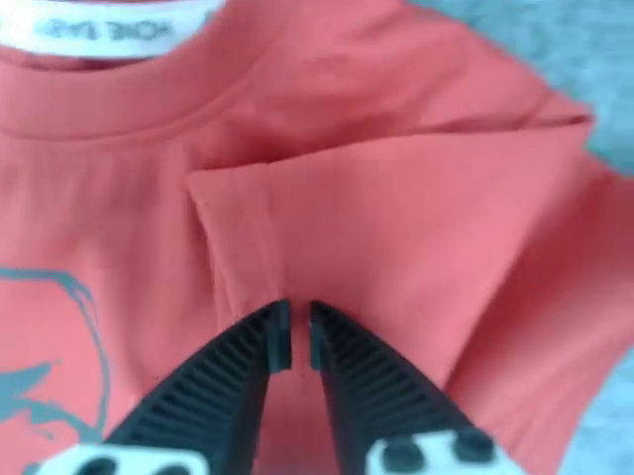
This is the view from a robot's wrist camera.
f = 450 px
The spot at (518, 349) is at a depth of 4.7 in.
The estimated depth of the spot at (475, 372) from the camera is 4.9 in.
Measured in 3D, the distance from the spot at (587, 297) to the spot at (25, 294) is 6.0 in.
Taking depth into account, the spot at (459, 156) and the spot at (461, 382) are 2.5 in apart.
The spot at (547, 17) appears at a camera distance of 4.3 in.
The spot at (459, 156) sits 4.4 in from the camera.
